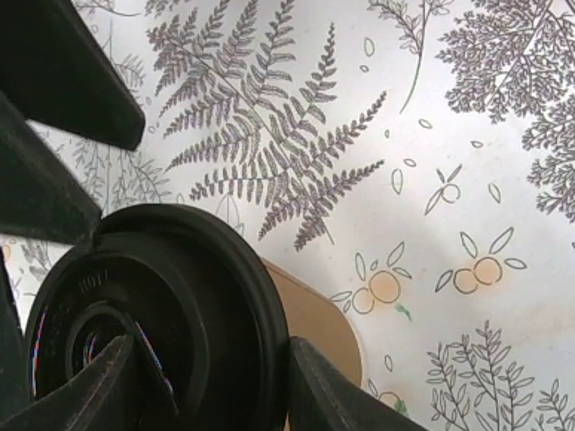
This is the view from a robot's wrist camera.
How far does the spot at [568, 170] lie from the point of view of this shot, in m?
~0.207 metres
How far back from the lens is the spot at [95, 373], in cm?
~10.8 centimetres
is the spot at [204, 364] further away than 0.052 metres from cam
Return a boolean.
True
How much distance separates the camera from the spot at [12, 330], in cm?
~32.4 centimetres
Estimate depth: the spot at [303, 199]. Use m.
~0.251 metres
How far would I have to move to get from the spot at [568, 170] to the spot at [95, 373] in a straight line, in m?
~0.169 metres
